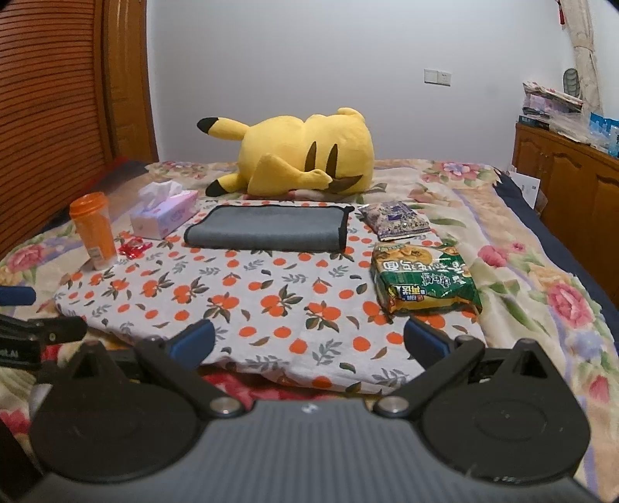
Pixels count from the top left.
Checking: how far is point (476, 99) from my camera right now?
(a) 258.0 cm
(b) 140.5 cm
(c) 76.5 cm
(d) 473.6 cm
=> b
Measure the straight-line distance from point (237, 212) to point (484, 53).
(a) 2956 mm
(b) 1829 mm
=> b
